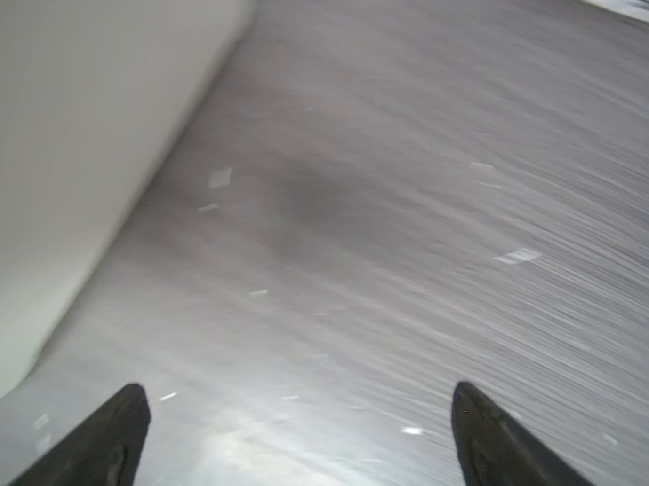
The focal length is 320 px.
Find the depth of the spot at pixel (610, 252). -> 216 millimeters
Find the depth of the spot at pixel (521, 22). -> 212 millimeters
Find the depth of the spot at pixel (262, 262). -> 179 millimeters
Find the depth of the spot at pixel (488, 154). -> 205 millimeters
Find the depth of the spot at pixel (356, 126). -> 191 millimeters
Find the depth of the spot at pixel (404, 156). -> 196 millimeters
